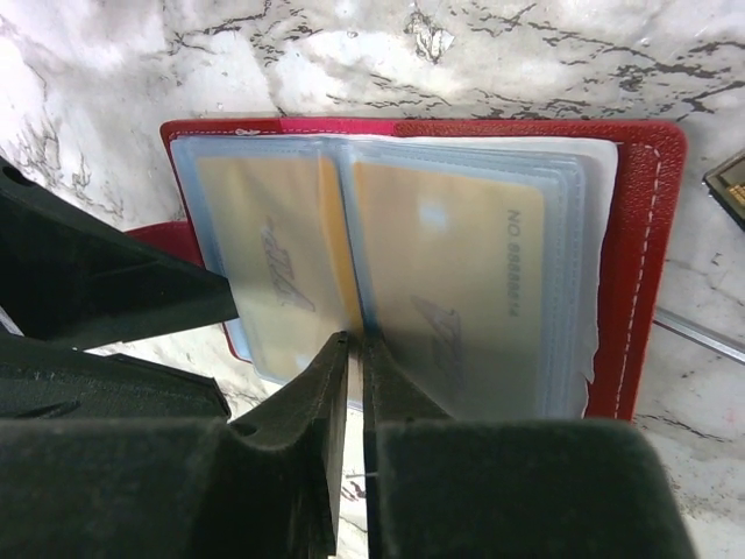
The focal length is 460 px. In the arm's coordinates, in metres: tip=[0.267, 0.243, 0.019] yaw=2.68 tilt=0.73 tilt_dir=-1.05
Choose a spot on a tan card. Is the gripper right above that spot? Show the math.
Tan card: pixel (454, 243)
Where the gripper would land: (358, 342)
Offset right in the picture ≈ 0.035 m
Offset up in the picture ≈ 0.044 m
Picture right, in the arm's axes = (cos(yaw), sin(yaw)) = (cos(2.68), sin(2.68)) = (-0.895, 0.445)
Picture up, in the arm's axes = (-sin(yaw), cos(yaw)) = (-0.445, -0.895)
Move = offset right · picture right + offset up · picture up = 0.035 · (-0.895, 0.445) + 0.044 · (-0.445, -0.895) = (-0.051, -0.024) m
Target = tip + move = (0.267, 0.243) + (-0.051, -0.024) = (0.216, 0.219) m
Distance to move = √((-0.051)² + (-0.024)²) = 0.056 m
Lined up (within 0.02 m)? 0.056 ≥ 0.02, so no
